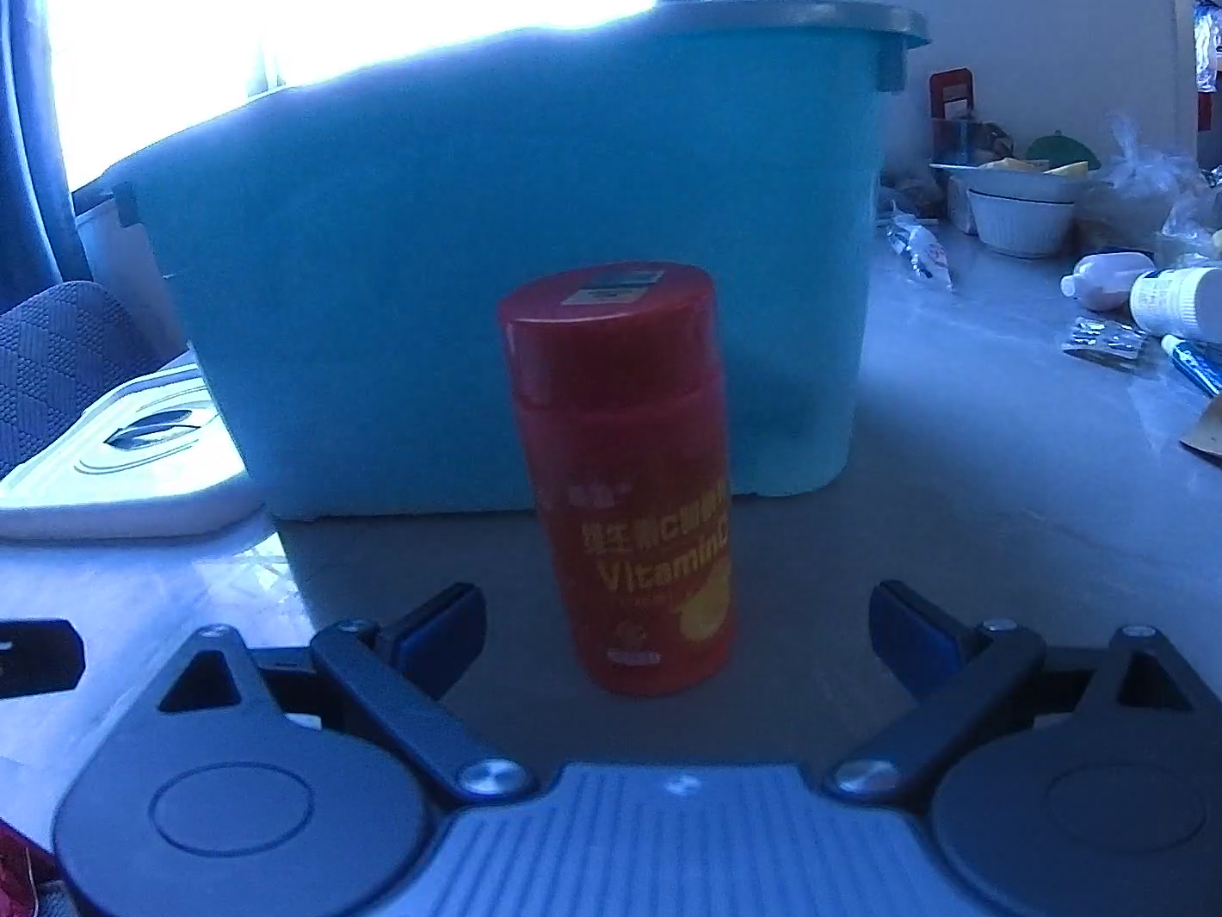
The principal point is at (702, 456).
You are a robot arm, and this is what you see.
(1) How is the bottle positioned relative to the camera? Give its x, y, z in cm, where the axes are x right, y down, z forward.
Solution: (-1.2, 0.9, 13.5)
